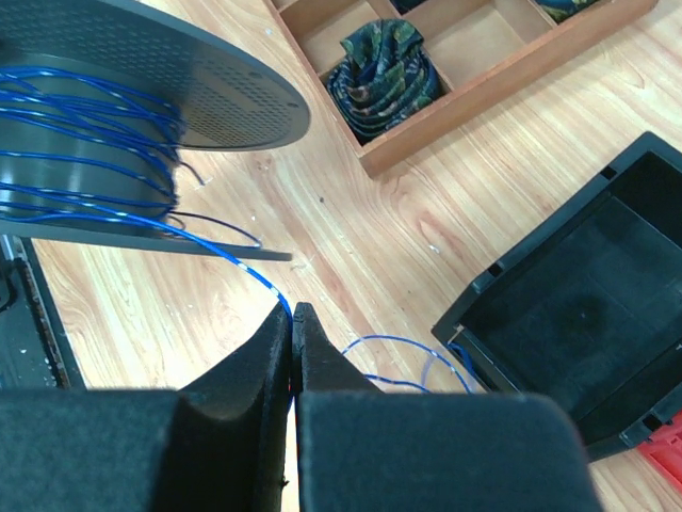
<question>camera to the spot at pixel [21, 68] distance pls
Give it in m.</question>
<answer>0.151 m</answer>
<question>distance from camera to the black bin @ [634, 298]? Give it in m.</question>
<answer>0.335 m</answer>
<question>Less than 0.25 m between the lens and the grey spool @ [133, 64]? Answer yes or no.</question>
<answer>yes</answer>
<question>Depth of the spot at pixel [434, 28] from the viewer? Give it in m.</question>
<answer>0.407 m</answer>
